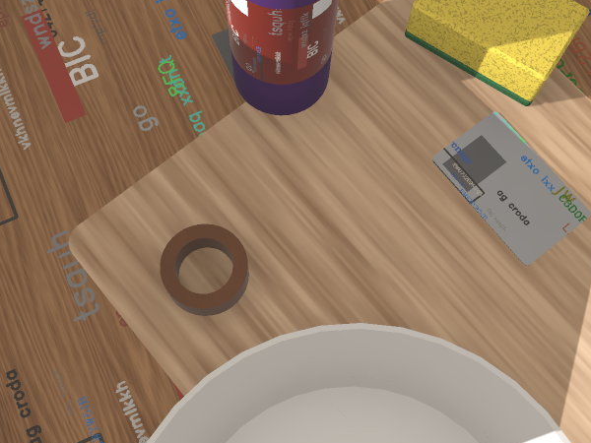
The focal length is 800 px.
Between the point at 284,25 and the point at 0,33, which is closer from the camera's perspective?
the point at 284,25

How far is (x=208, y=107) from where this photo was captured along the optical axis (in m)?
0.491

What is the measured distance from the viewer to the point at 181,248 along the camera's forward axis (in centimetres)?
44.2

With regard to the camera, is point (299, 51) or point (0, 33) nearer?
point (299, 51)

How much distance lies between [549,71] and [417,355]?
0.186 metres

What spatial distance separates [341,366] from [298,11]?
184mm

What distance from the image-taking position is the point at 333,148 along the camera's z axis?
484mm

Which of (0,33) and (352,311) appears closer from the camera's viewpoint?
(352,311)

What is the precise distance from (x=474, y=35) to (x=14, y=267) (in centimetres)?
29.9

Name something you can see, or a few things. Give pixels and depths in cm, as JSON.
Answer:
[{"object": "sponge", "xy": [494, 22], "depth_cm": 47.2}, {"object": "card", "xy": [511, 187], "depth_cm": 47.7}]

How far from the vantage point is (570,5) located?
1.564 feet

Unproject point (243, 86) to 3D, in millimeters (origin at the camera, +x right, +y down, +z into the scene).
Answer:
(-31, -81, 475)

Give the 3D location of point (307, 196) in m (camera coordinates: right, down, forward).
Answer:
(0.007, -0.015, 0.473)

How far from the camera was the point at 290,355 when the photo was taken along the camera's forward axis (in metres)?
0.409

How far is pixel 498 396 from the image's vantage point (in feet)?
1.325

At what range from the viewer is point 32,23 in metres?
0.507

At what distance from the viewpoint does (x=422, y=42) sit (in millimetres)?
502

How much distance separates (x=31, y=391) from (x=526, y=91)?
33.5 centimetres
